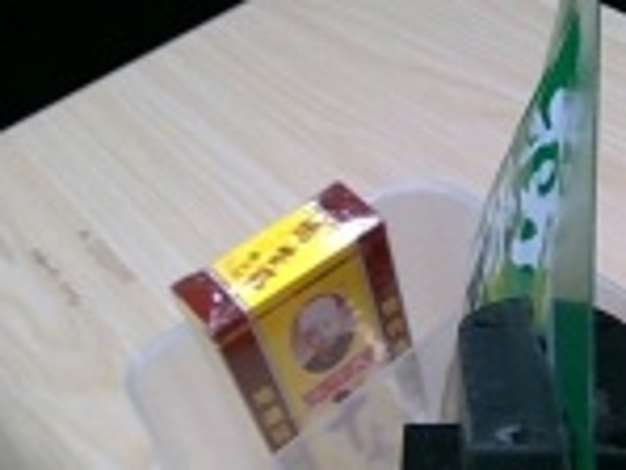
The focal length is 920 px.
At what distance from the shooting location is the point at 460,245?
0.32 metres

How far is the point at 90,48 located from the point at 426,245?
739mm

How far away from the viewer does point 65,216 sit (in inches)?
19.62

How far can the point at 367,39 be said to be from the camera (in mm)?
560

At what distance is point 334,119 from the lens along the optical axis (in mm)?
511

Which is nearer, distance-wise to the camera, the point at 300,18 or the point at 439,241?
the point at 439,241

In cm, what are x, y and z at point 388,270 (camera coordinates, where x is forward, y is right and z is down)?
(27.5, 2.3, 1.1)

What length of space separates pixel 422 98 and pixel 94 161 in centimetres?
18.4

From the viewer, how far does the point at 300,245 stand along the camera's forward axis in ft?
0.85

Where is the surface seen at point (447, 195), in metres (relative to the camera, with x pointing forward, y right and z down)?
(0.314, 0.047, -0.014)

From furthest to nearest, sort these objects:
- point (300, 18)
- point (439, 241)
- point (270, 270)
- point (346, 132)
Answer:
point (300, 18)
point (346, 132)
point (439, 241)
point (270, 270)

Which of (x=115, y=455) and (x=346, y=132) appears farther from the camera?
(x=346, y=132)

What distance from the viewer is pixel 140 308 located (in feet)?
1.44

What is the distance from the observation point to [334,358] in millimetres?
281

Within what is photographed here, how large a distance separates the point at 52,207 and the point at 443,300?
251 mm

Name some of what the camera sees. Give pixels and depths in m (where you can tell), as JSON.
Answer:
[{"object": "box", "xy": [304, 312], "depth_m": 0.262}, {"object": "bag", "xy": [560, 195]}]

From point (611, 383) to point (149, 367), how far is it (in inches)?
8.80

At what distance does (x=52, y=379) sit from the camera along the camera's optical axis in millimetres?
419
